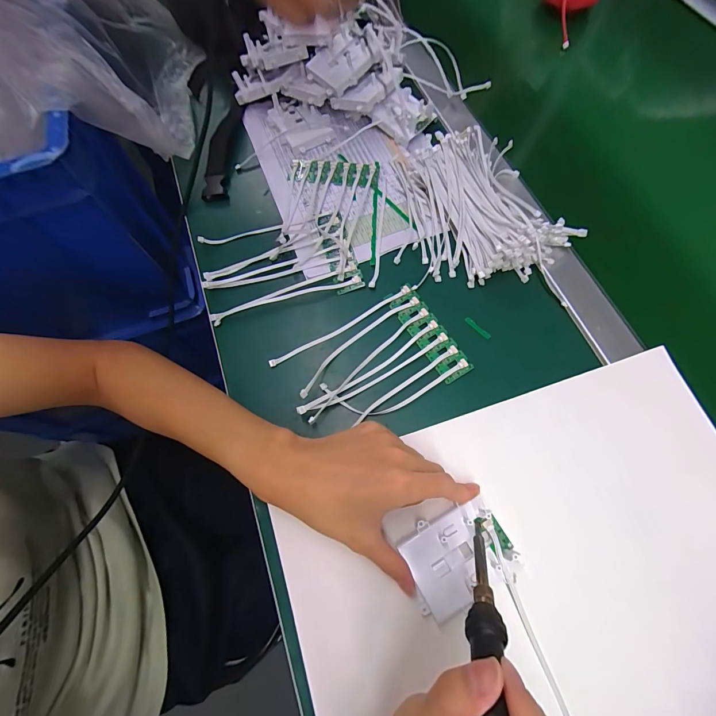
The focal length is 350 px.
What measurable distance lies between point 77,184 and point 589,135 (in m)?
1.06

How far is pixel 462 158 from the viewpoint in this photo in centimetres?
39.0

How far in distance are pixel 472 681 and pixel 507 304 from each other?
300 millimetres

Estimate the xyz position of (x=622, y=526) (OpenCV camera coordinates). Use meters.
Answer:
(0.235, 0.149, 0.307)

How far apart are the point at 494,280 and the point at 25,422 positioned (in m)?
0.45

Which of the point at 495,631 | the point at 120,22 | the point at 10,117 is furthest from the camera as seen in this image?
the point at 120,22

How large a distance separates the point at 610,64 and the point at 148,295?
960 millimetres

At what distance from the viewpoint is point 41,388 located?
0.29 meters

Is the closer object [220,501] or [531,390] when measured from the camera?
[531,390]

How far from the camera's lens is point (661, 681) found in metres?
0.25

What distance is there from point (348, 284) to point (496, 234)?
0.16 metres

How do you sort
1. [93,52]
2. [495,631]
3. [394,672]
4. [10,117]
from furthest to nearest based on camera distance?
[93,52] → [10,117] → [394,672] → [495,631]

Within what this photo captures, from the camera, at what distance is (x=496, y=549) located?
27.0 cm

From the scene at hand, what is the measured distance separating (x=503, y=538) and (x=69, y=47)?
602 mm

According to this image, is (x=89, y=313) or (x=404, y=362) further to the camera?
(x=89, y=313)

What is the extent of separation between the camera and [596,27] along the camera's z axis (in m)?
0.64

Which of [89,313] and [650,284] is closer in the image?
[89,313]

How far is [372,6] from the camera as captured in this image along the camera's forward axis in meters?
0.45

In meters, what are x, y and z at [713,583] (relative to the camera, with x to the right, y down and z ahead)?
(0.302, 0.191, 0.293)

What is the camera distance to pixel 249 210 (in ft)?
1.36

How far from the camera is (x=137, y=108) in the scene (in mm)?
364

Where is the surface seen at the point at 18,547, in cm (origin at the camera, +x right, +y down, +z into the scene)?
(-26.5, 14.8, 27.0)

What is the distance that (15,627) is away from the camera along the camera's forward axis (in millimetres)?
252
